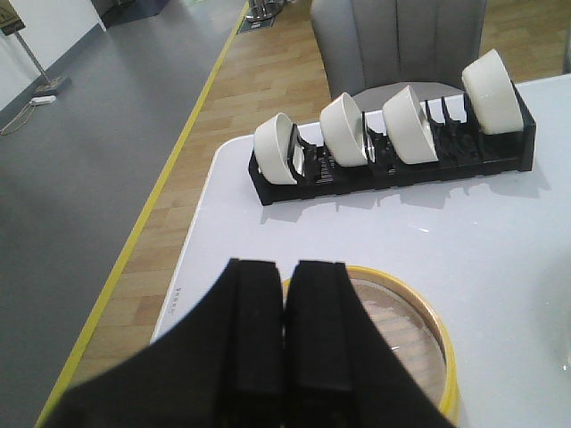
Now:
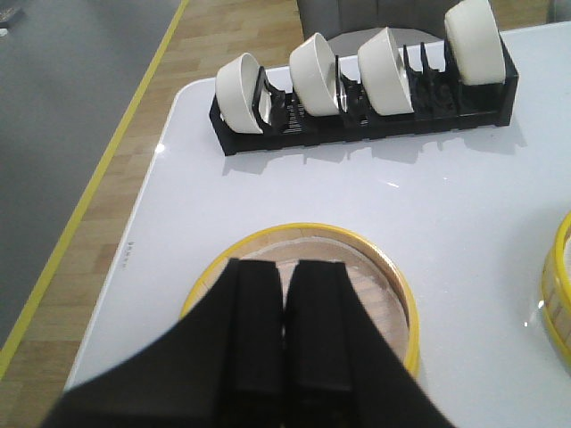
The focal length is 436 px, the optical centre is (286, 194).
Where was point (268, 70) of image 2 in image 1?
[299, 127]
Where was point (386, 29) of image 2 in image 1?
[408, 87]
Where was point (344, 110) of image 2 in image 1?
[372, 160]
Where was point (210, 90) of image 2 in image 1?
[247, 147]
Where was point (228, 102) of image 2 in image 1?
[265, 157]
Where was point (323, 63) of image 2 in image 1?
[351, 119]
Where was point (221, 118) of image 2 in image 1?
[259, 171]
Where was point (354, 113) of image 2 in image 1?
[382, 163]
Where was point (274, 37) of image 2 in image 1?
[301, 94]
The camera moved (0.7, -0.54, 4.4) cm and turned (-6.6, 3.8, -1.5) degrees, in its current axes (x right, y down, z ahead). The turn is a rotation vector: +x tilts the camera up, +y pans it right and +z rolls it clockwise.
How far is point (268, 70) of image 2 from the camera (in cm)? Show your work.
Same point in image 1: (299, 127)
Lens distortion: small
Without the rotation = (299, 127) rotated by (6.6, -3.8, 1.5) degrees = (272, 74)
Parallax in x = 272 - 268 = 4 px, too small to triangulate
Depth ≈ 79.2 cm
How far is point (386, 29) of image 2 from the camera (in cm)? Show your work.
Same point in image 1: (408, 87)
Lens distortion: small
Without the rotation = (408, 87) rotated by (6.6, -3.8, 1.5) degrees = (384, 37)
Parallax in y = 37 - 29 = 8 px, too small to triangulate
Depth ≈ 57.2 cm
